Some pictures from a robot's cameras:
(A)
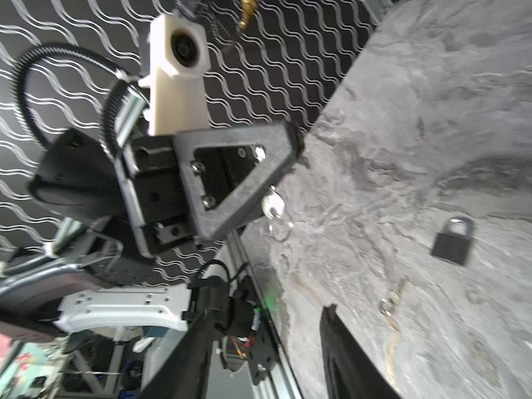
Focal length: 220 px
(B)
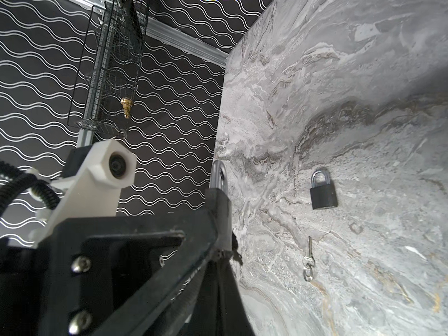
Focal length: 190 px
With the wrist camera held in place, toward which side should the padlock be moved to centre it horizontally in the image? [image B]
Left.
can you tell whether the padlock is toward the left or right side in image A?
Right.
